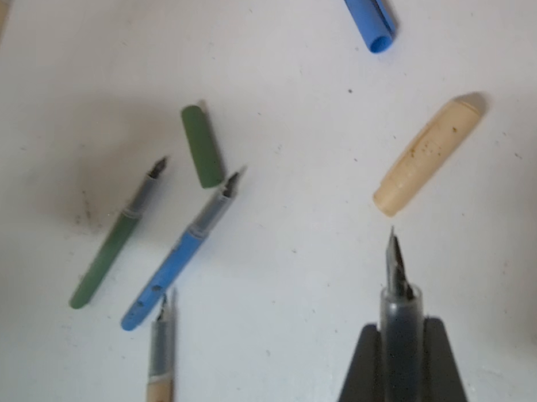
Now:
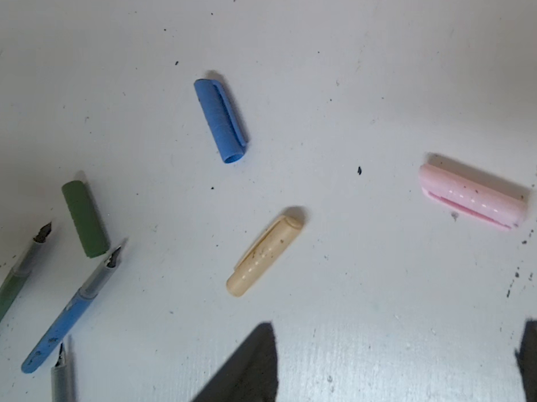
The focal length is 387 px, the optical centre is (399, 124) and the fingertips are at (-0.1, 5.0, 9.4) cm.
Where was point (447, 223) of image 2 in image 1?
out of view
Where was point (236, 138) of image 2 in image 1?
[383, 20]
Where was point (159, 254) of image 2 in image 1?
[283, 180]
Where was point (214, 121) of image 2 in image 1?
[355, 3]
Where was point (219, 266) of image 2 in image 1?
[358, 186]
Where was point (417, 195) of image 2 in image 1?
out of view
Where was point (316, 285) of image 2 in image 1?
[506, 195]
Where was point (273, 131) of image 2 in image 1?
[431, 8]
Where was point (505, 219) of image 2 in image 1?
out of view
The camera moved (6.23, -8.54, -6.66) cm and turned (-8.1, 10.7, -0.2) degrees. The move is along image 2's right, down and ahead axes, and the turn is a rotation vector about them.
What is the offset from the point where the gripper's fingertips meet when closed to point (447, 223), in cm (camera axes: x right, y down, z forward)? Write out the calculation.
Same point in image 1: out of view, so can't triangulate
Depth ≈ 21.1 cm
Right of the camera ≈ 2.6 cm
Down from the camera ≈ 5.0 cm
Offset = (right, down, depth) - fingertips = (2.6, 5.0, 21.1) - (-0.1, 5.0, 9.4) = (2.7, 0.0, 11.7) cm
Between the fingers? no
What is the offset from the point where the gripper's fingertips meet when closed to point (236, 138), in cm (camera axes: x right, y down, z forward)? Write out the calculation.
Same point in image 1: (383, 20)
Lens distortion: small
With the camera's turn undone = (383, 20) rotated by (8.1, -10.7, 0.2) degrees = (307, -45)
Shift in y = -45 - 138 = -183 px
Pixels from centre = -45 - 124 = -169 px
Depth = (focal length × move down - pixels from centre × move ahead) / shift = (387 × (-8.54) - (-169) × (-6.66)) / (-183) = (-3304.98 - 1125.54) / (-183) = -4430.52 / (-183) = 24.2 cm
Right of the camera = (x - centre x) × depth / focal length = (236 - 399) × 24.2 / 387 = -10.2 cm
Down from the camera = (y - centre y) × depth / focal length = (138 - 124) × 24.2 / 387 = 0.9 cm
Offset = (right, down, depth) - fingertips = (-10.2, 0.9, 24.2) - (-0.1, 5.0, 9.4) = (-10.1, -4.1, 14.8) cm
Between the fingers? no
